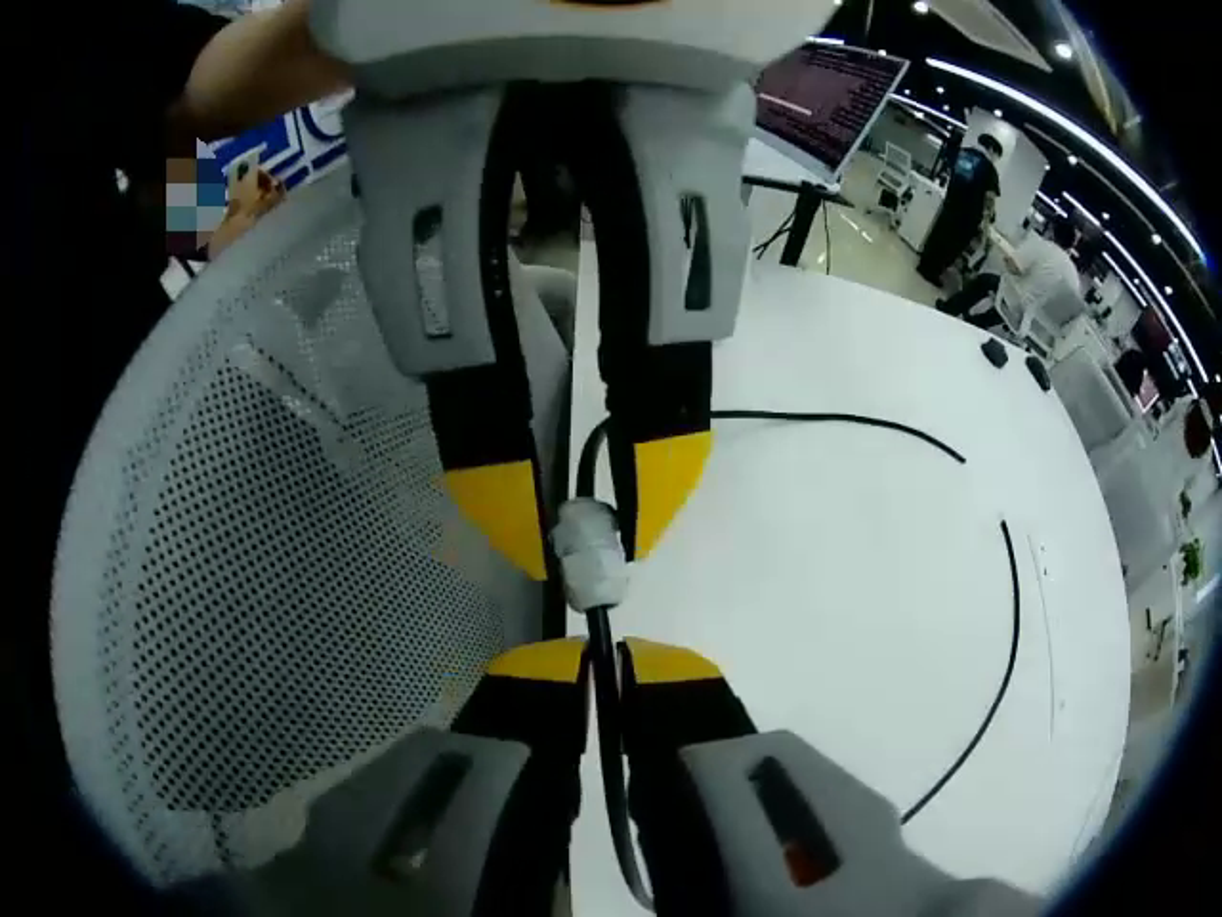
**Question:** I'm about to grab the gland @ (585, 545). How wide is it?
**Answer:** About 0.6 inches.

